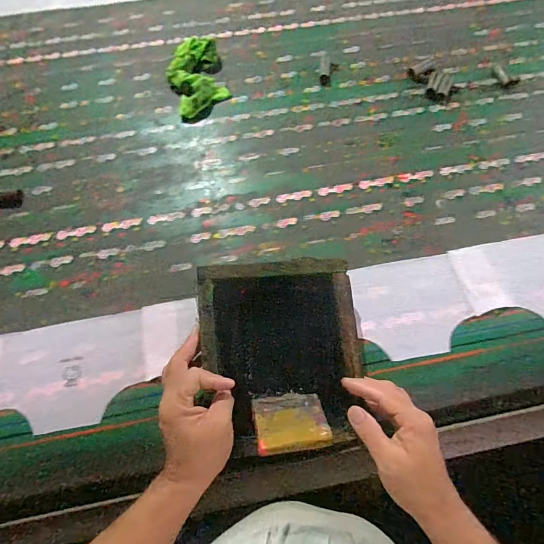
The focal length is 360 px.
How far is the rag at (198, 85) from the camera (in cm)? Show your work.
Endpoints: (183, 40), (207, 116)
True span ~ 16.3 cm
Span in the image = sqrt((207 - 183)**2 + (116 - 40)**2) = 80 px
Depth = focal length * true span / span in the image = 360 * 16.3 / 80 = 73.3 cm
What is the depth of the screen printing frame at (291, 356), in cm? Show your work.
Endpoints: (282, 260), (282, 453)
True span ~ 25.5 cm
Span in the image = 453 - 260 = 193 px
Depth = focal length * true span / span in the image = 360 * 25.5 / 193 = 47.6 cm
